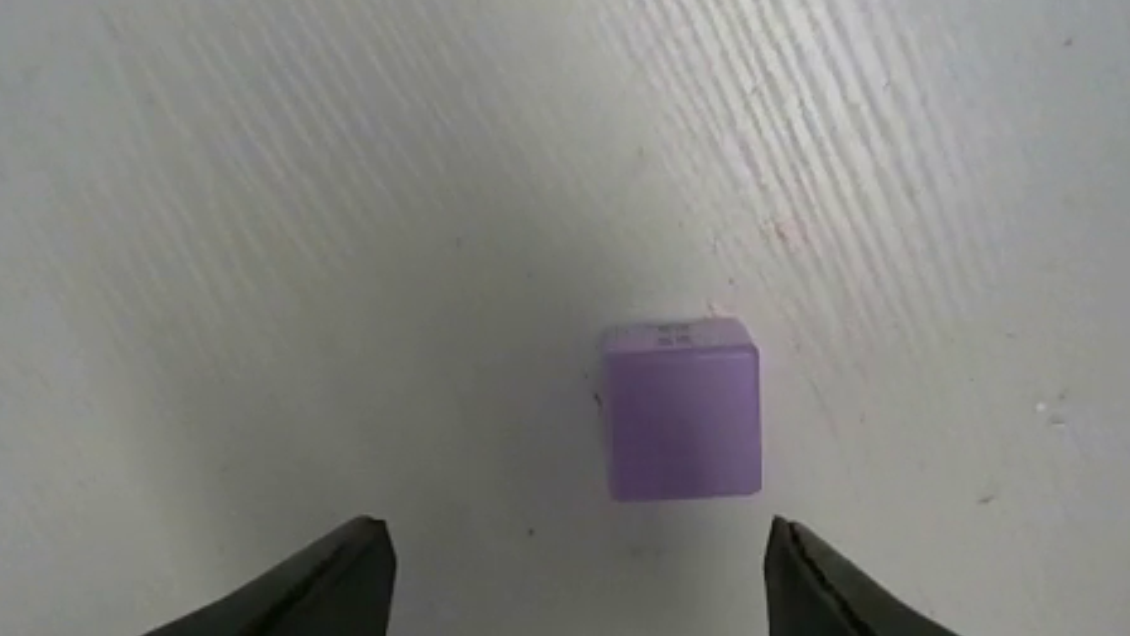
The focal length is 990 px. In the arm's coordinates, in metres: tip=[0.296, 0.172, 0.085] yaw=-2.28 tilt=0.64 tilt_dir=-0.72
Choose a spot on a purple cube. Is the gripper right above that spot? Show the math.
Purple cube: pixel (677, 379)
Where the gripper would land: (588, 429)
Error right in the image ≈ 0.018 m
Error up in the image ≈ 0.017 m
Image right, in the arm's axes = (cos(yaw), sin(yaw)) = (cos(-2.28), sin(-2.28)) = (-0.651, -0.759)
Image up, in the arm's axes = (-sin(yaw), cos(yaw)) = (0.759, -0.651)
Move = error right · image right + error up · image up = 0.018 · (-0.651, -0.759) + 0.017 · (0.759, -0.651) = (0.001, -0.025) m
Goal = tip + move = (0.296, 0.172) + (0.001, -0.025) = (0.297, 0.147) m
Length of the move = √(0.001² + (-0.025)²) = 0.025 m
Lined up (within 0.02 m)? 0.025 ≥ 0.02, so no
